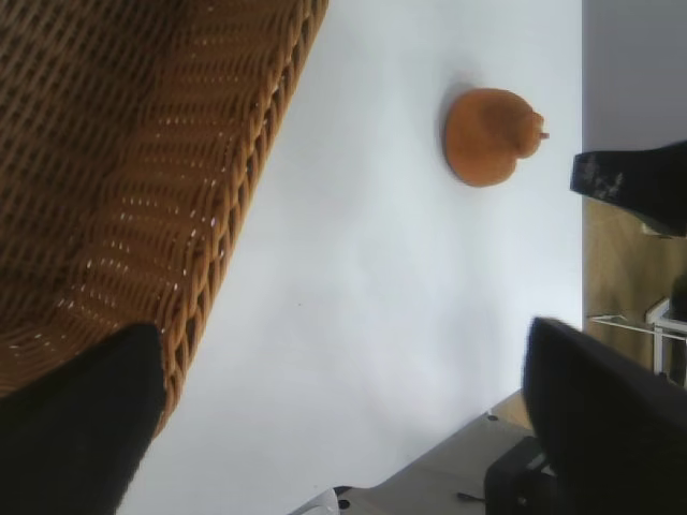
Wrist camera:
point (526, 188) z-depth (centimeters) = 60.1
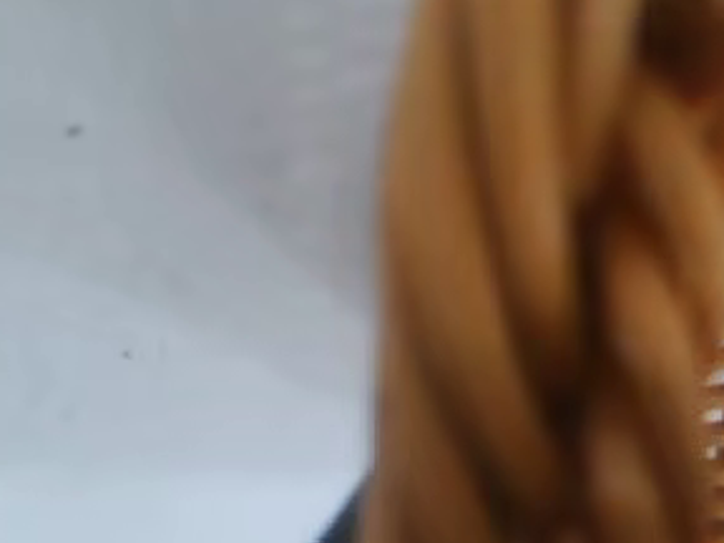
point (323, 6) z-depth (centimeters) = 17.9
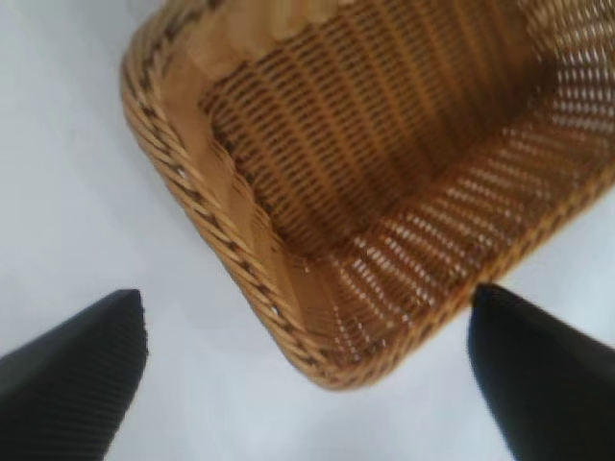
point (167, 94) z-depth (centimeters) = 19.5
